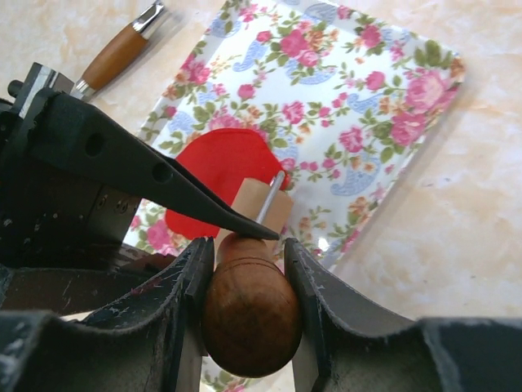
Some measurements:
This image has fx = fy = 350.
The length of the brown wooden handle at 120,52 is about 74 millimetres.
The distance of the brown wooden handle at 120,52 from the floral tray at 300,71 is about 186 millimetres.
